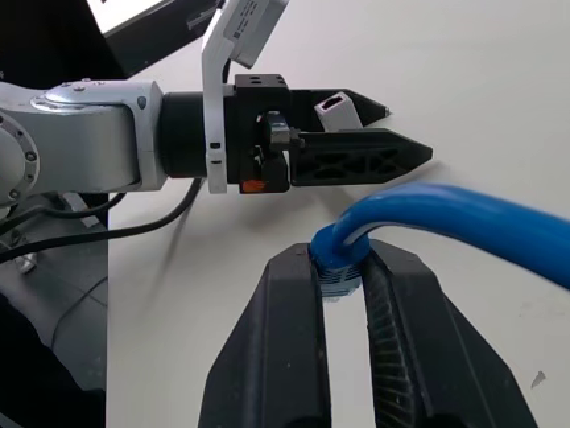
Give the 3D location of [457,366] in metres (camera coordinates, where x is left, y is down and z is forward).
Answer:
(-0.021, 0.019, 0.065)

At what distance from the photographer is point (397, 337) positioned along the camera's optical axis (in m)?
0.07

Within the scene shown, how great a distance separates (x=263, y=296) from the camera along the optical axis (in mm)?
76

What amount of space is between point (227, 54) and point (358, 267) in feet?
0.59

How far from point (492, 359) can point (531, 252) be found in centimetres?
1.8

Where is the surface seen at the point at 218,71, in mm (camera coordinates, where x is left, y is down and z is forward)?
(32, -68, 252)

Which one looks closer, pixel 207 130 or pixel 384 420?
pixel 384 420

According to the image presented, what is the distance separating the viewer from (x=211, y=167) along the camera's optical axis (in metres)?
0.27

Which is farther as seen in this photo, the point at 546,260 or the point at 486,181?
the point at 486,181

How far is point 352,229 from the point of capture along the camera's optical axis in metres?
0.08

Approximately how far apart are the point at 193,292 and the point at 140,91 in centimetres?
10.9

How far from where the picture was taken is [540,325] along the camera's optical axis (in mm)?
184

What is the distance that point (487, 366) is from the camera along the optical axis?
0.215ft

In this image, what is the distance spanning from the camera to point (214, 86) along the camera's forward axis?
254 mm

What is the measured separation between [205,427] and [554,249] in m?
0.04

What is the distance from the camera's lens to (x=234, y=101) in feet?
0.87

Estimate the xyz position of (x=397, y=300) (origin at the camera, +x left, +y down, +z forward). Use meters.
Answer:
(-0.016, 0.012, 0.074)

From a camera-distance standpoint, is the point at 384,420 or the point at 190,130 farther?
the point at 190,130

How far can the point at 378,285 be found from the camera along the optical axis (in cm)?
8.3

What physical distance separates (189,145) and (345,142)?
0.08 meters
